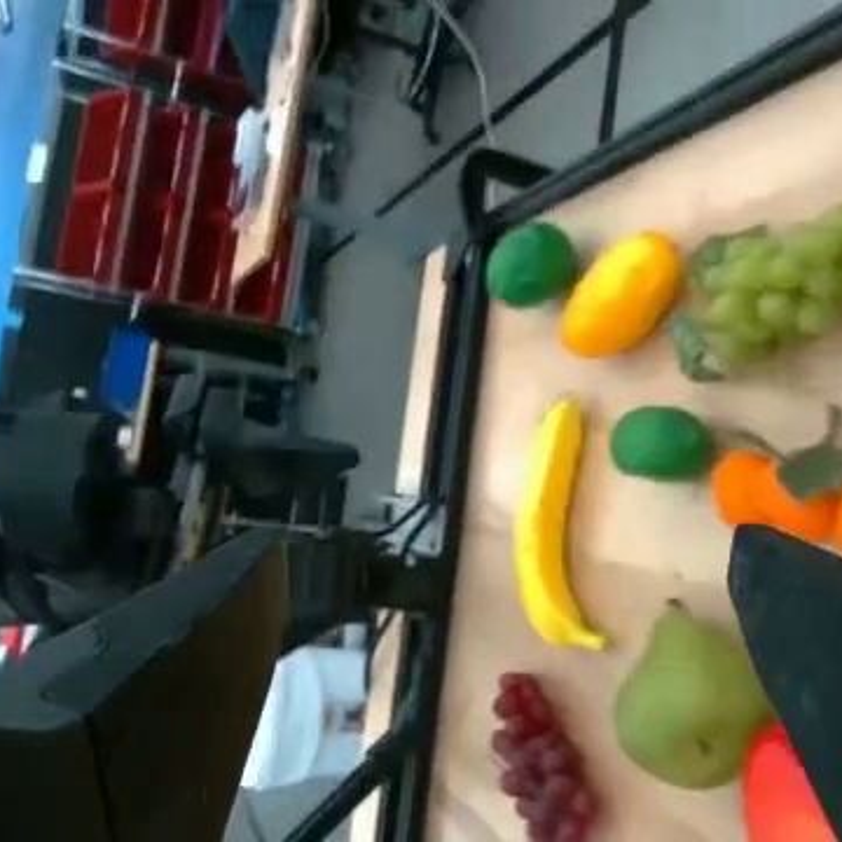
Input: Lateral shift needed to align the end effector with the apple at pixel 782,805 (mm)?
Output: Right by 137mm.
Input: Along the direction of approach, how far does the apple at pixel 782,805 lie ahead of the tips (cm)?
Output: 14.6cm.
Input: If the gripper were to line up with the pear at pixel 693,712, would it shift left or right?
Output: Right.
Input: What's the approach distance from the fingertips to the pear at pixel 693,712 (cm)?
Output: 20.0cm.
